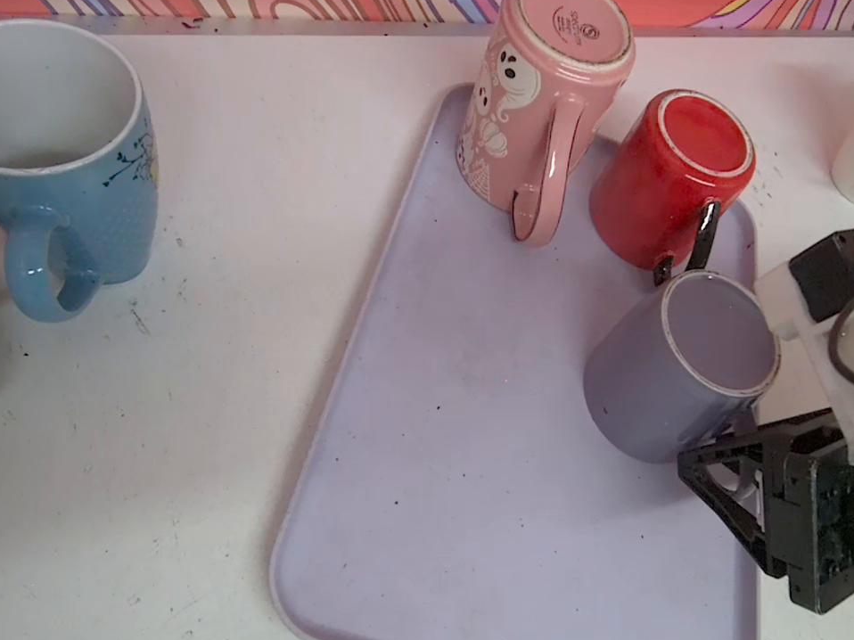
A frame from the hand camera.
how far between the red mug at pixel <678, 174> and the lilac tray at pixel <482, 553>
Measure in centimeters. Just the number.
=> 24.8
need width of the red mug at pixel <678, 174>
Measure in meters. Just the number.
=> 0.079
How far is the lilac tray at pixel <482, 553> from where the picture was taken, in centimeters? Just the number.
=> 32.5
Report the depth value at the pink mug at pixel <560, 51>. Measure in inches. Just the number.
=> 13.4
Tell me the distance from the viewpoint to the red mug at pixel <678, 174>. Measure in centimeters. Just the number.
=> 38.0
